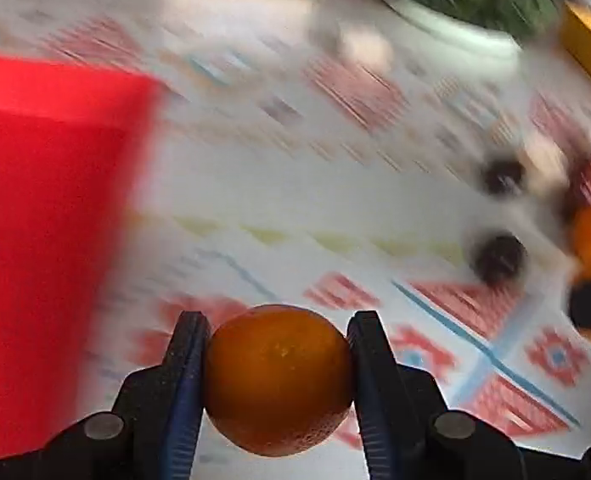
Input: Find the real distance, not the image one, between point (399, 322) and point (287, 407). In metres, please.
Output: 0.130 metres
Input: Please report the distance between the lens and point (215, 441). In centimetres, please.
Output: 17.2 centimetres
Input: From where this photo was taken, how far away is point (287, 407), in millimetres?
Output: 102 millimetres
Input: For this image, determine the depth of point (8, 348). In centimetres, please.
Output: 17.0 centimetres
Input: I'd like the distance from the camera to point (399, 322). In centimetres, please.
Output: 22.4 centimetres
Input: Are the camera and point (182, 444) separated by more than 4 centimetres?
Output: yes
